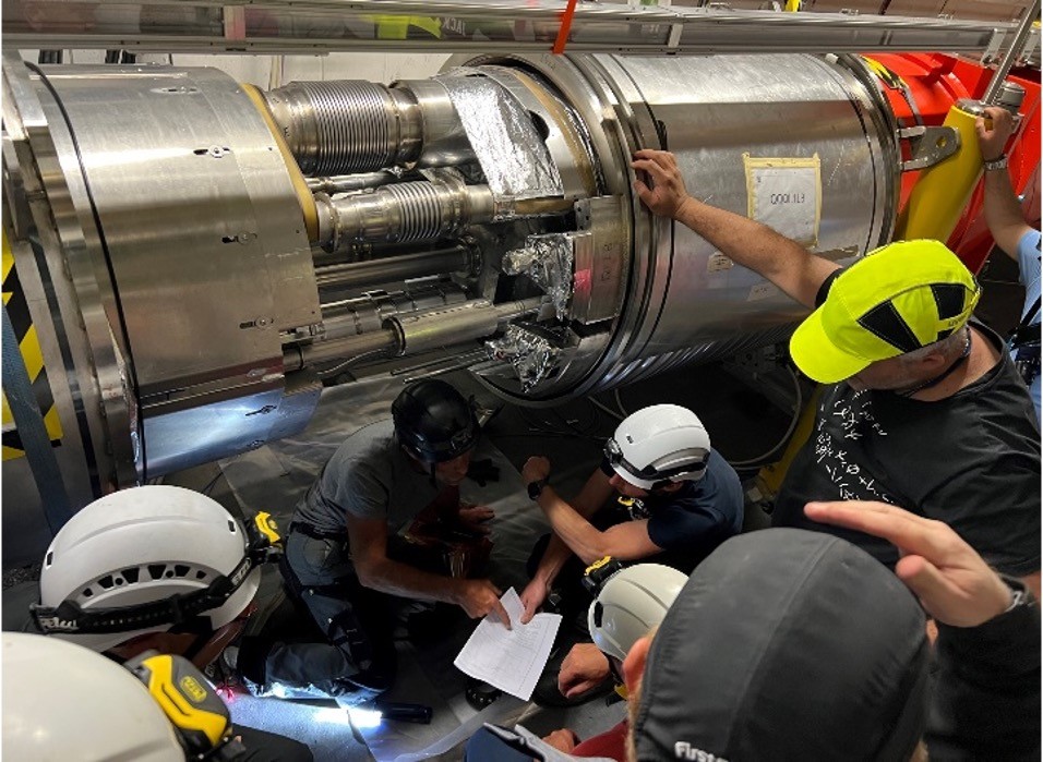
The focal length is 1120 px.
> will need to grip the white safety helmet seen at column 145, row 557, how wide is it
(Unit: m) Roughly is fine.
approx. 0.18 m
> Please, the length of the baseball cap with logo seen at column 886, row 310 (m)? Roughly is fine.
approx. 0.26 m
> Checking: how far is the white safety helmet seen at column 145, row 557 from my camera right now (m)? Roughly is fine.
approx. 1.38 m
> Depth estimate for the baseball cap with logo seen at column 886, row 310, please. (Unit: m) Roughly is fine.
approx. 1.50 m
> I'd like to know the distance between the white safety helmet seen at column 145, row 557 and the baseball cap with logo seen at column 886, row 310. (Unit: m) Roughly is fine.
approx. 1.01 m
